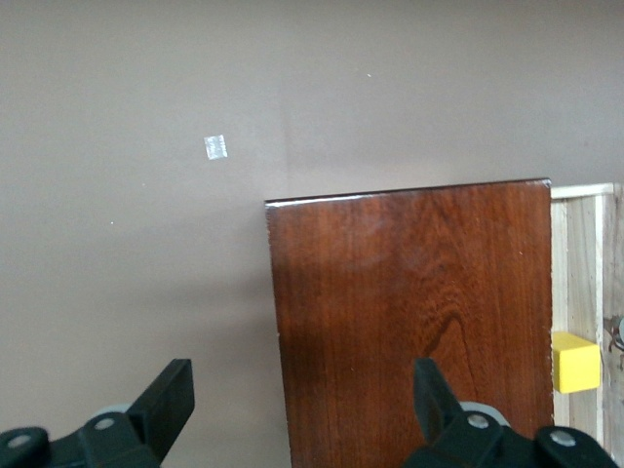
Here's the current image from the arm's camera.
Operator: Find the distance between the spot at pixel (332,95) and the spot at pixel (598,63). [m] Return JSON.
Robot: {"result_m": 0.405}
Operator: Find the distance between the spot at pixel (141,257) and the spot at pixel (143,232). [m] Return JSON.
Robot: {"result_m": 0.034}
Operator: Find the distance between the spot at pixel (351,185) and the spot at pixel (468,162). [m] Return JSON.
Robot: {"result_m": 0.177}
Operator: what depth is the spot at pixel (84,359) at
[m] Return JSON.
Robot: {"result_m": 0.505}
